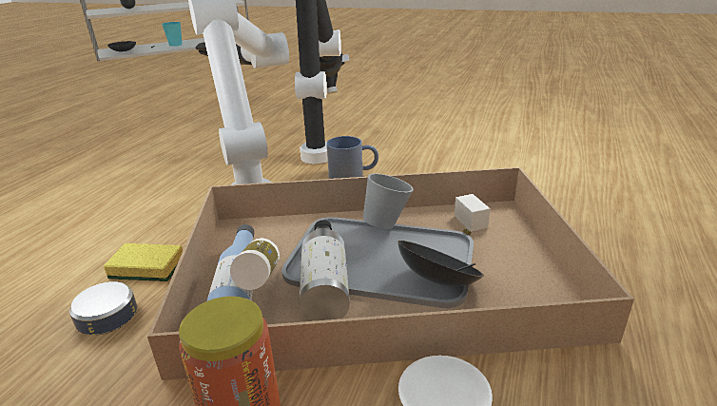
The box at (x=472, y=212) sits 34.6 inches from the camera.
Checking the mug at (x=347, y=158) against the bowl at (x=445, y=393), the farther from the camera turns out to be the mug.
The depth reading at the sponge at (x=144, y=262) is 31.7 inches.
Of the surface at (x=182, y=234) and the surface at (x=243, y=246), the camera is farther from the surface at (x=182, y=234).
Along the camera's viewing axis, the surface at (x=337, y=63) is 52.6 inches out.
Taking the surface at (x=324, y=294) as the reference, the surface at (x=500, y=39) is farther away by 69.4 inches.
